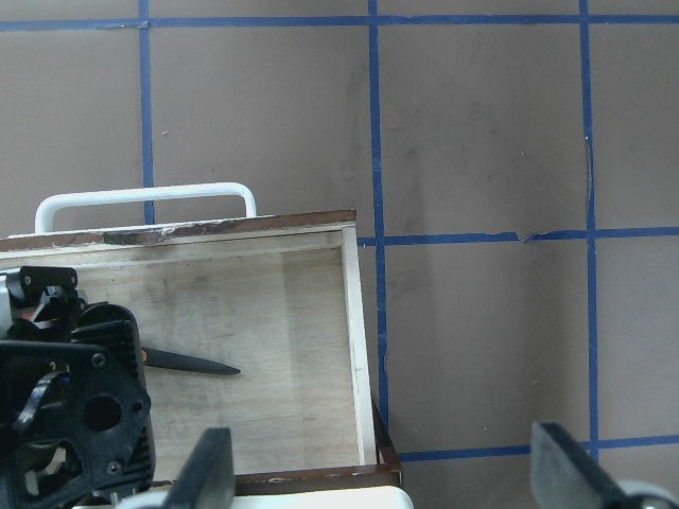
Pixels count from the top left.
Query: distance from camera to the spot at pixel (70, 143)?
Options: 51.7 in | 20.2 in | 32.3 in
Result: 20.2 in
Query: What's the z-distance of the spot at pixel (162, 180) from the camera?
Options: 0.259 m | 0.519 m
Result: 0.519 m
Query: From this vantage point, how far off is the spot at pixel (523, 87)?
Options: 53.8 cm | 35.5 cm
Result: 53.8 cm
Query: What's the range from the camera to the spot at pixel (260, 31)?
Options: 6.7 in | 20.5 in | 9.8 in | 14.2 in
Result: 20.5 in
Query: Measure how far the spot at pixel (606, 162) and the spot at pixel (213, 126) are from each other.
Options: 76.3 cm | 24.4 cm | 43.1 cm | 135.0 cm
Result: 43.1 cm
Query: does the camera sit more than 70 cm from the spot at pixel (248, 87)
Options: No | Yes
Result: No
